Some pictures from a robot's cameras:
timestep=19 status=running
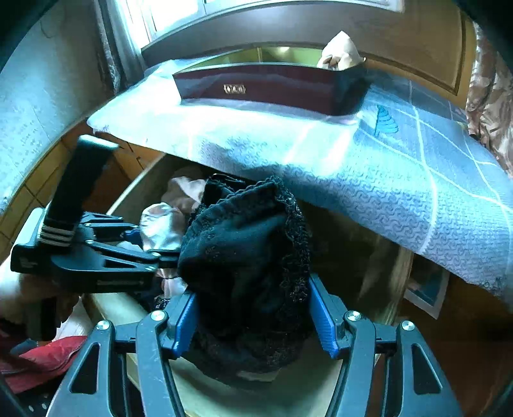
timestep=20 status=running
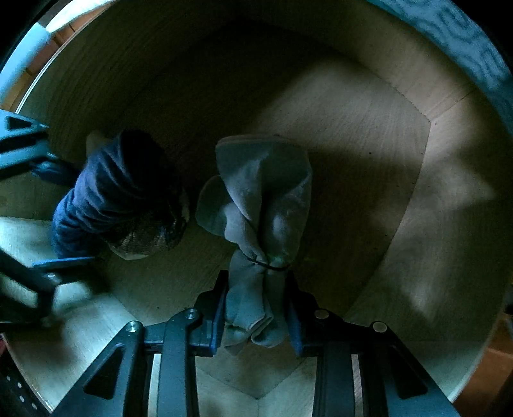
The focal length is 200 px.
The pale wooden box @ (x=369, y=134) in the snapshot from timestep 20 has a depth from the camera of 0.142 m.
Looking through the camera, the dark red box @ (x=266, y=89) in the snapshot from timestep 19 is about 0.197 m away.
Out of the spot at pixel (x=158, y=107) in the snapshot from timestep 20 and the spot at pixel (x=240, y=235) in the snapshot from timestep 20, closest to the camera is the spot at pixel (x=240, y=235) in the snapshot from timestep 20.
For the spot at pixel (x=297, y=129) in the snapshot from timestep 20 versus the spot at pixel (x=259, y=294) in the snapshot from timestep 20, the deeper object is the spot at pixel (x=297, y=129) in the snapshot from timestep 20.
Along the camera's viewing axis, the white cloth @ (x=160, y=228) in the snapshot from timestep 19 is 0.185 m out.
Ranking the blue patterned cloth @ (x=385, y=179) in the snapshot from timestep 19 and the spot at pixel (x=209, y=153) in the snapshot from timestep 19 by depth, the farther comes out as the spot at pixel (x=209, y=153) in the snapshot from timestep 19.
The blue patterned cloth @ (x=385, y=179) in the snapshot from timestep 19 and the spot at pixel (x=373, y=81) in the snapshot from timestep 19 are 0.311 m apart.
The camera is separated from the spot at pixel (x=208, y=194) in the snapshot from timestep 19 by 0.121 m.
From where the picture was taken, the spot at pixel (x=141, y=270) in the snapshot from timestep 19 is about 0.121 m away.
